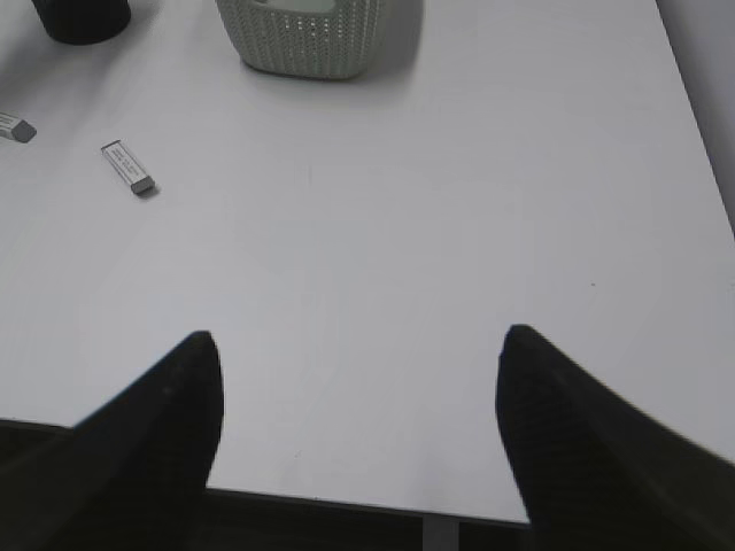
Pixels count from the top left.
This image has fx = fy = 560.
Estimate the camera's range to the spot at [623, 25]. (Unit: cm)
Roughly 55.6 centimetres.

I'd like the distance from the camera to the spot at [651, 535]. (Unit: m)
Roughly 0.064 metres.

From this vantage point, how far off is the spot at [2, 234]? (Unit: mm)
Roughly 393 millimetres.

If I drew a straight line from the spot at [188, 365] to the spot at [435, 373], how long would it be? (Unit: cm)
Roughly 26.6 centimetres.

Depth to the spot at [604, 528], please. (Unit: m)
Roughly 0.076 metres.

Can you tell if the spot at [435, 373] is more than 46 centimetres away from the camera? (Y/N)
N.

